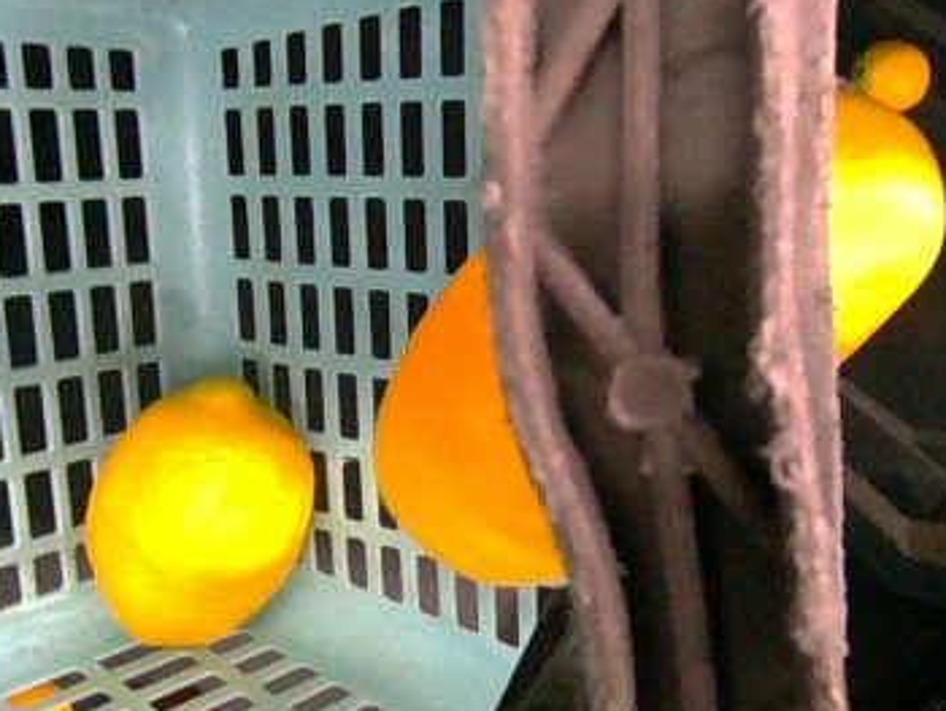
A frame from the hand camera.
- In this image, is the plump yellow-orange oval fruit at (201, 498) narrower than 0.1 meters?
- yes
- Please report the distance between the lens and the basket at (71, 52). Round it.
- about 31 centimeters
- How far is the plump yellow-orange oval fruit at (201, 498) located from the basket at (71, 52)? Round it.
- about 13 centimeters
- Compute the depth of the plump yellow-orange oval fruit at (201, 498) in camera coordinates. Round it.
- about 30 centimeters
